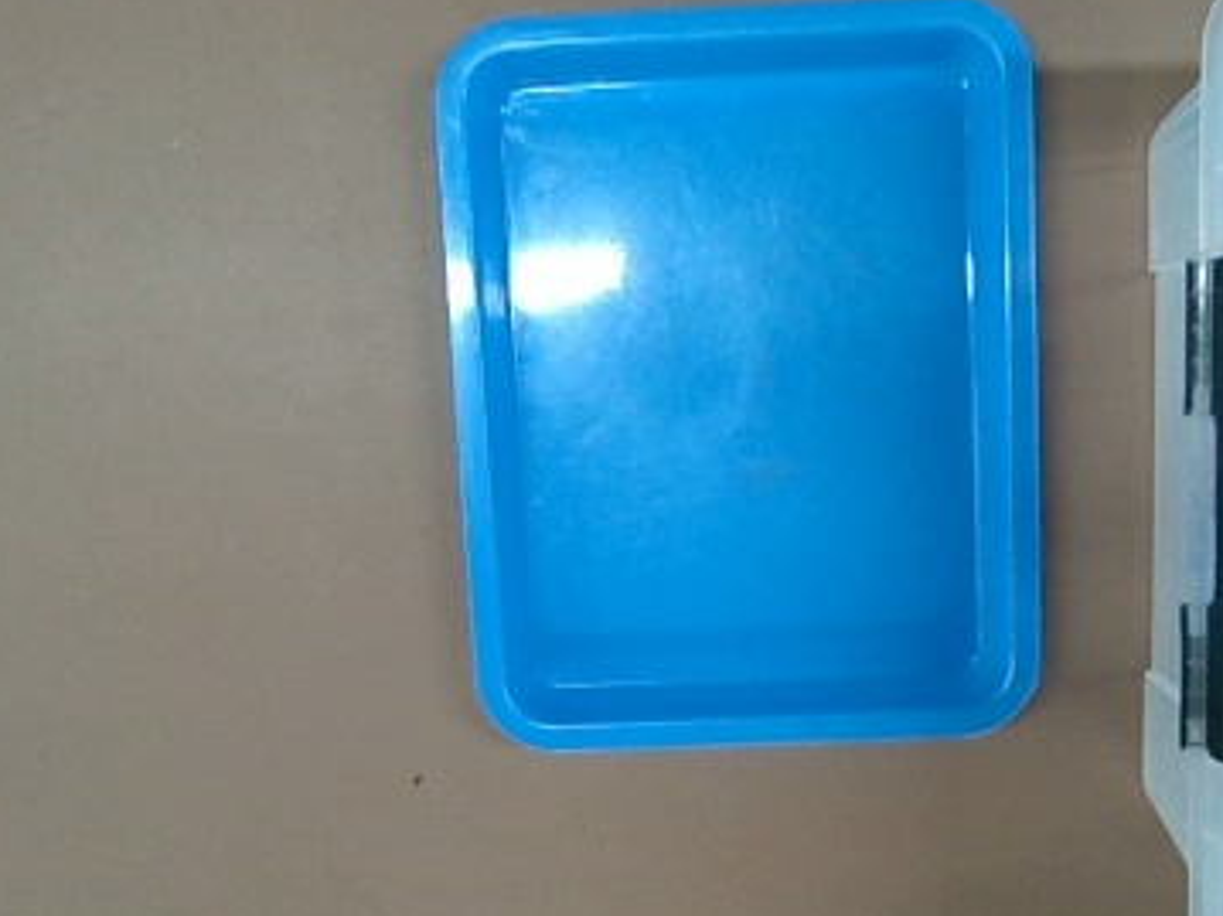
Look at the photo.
I'm wondering whether the blue tray at (744, 226) is less wide than 640 millimetres. Return a boolean.
true
How far is the blue tray at (744, 226) from where the picture was taken?
617 millimetres
